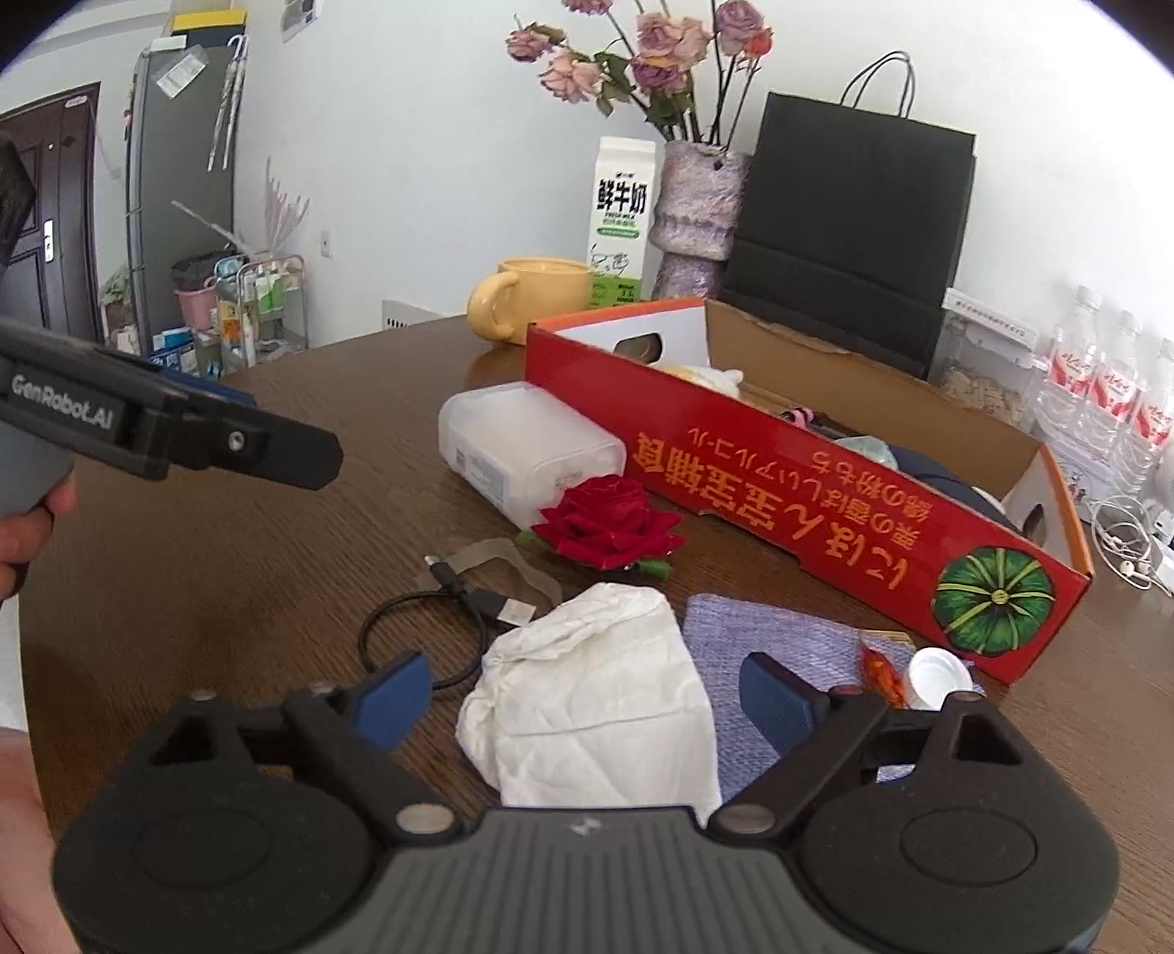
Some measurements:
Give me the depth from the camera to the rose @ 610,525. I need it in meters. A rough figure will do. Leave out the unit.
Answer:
0.22
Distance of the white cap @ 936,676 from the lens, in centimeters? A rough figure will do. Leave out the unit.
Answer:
17
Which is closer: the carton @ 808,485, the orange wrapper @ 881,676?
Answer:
orange wrapper
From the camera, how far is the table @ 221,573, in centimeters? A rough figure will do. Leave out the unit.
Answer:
21
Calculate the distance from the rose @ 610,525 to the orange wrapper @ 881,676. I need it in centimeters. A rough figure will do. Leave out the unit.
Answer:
12
